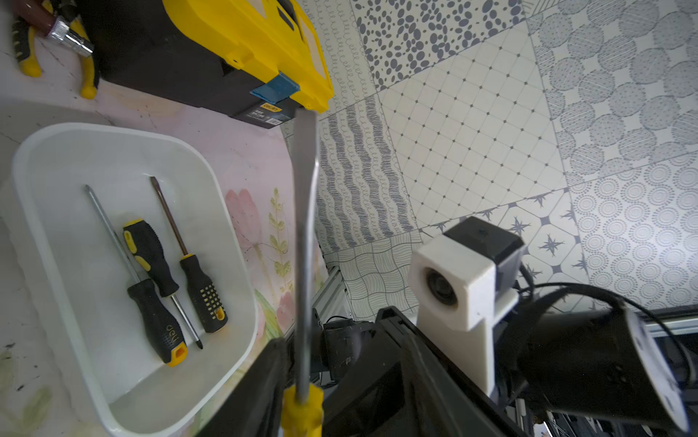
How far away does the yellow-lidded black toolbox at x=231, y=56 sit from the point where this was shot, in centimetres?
28.3 centimetres

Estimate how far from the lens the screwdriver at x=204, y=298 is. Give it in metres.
0.296 metres

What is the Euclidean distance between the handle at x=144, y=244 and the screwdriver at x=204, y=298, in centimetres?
8.8 centimetres

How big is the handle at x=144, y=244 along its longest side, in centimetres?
8.2 centimetres

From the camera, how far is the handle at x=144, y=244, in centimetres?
25.1 centimetres

